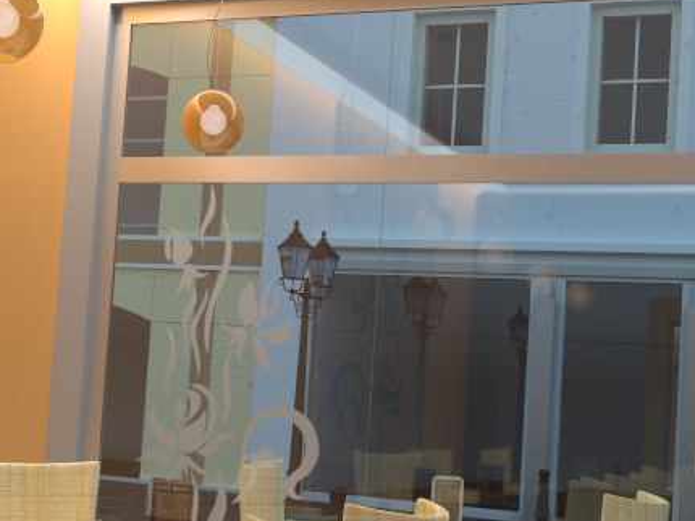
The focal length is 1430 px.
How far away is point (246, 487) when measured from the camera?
747 centimetres

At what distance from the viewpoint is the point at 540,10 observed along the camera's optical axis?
724 cm

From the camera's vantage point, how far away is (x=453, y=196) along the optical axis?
7275mm

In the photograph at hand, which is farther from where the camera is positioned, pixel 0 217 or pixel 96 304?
pixel 96 304

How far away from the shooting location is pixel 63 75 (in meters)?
7.90

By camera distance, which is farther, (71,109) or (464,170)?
(71,109)

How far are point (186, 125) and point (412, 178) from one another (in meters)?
1.31

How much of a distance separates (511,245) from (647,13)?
1272mm

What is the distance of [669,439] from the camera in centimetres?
680

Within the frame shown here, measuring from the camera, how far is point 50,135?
25.6ft

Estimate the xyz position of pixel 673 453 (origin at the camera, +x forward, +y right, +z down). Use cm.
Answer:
(678, 149, 89)

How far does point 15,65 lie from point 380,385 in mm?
2536

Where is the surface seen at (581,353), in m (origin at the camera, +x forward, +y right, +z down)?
(6.98, 1.11, 0.44)

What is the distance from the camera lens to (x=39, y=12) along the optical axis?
501 centimetres

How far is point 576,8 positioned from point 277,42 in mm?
1578

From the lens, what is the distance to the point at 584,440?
6.92m

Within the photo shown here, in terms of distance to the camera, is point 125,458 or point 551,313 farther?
point 125,458

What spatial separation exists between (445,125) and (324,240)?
85 cm

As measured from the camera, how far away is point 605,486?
6.87 meters

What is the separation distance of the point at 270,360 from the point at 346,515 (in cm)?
260

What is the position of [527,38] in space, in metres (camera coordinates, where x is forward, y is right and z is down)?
(7.24, 0.88, -1.10)
